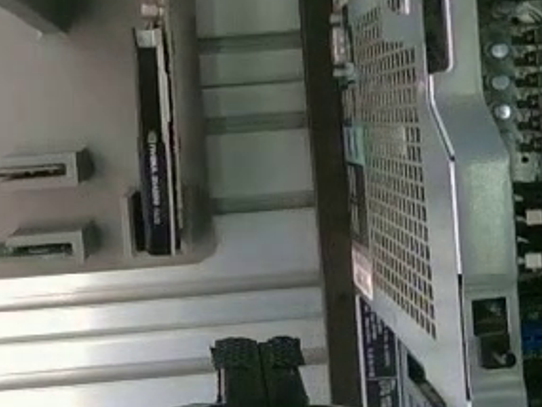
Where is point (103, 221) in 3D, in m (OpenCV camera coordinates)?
(-0.080, 0.008, 0.356)

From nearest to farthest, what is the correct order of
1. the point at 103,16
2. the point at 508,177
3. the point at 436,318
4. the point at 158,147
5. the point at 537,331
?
the point at 508,177
the point at 436,318
the point at 158,147
the point at 103,16
the point at 537,331

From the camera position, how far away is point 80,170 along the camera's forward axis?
0.341m

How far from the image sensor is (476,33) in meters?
0.221

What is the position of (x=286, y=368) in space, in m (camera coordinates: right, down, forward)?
(0.003, 0.030, 0.141)

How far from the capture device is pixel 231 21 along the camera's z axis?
1.193 feet

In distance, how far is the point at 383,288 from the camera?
1.004 ft

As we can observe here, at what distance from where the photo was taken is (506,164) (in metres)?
0.209

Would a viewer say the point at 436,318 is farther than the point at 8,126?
No

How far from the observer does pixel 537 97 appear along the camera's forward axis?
1.180 ft

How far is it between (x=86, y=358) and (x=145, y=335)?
3.1 centimetres

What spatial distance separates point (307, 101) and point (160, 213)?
0.103 metres

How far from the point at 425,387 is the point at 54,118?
20.9 cm

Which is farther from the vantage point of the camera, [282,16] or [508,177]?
[282,16]

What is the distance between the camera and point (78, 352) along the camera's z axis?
375mm

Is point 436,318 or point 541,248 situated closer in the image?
point 436,318

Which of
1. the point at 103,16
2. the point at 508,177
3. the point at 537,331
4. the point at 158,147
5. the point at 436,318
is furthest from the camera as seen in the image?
the point at 537,331

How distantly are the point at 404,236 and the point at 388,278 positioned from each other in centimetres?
3.5

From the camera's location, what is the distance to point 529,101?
360 mm

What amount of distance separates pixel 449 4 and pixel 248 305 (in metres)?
0.204

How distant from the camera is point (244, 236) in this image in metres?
0.375

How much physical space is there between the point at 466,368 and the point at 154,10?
0.174 metres

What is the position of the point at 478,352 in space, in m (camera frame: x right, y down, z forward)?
(0.057, 0.041, 0.215)
